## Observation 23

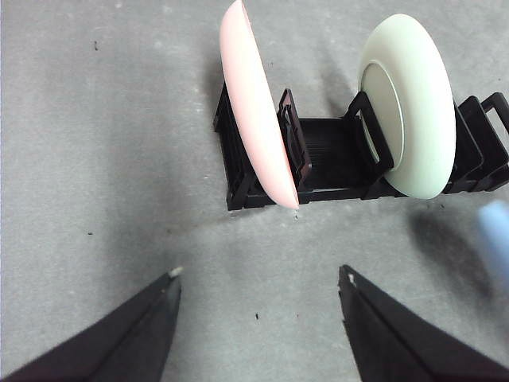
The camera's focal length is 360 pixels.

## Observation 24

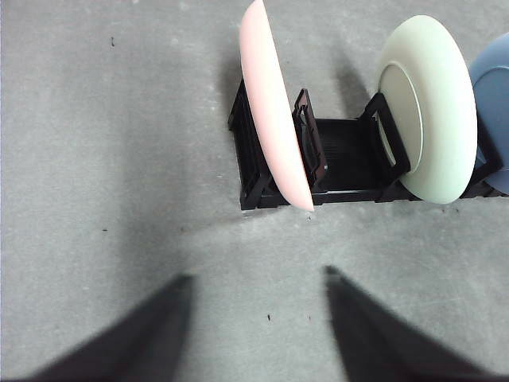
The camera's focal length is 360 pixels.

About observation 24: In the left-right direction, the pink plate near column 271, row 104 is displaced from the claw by 0.7 cm to the right.
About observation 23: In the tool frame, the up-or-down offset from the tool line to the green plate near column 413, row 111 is 2.4 cm up.
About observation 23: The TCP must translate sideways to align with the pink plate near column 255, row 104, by 0.5 cm to the left.
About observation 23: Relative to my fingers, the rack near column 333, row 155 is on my right.
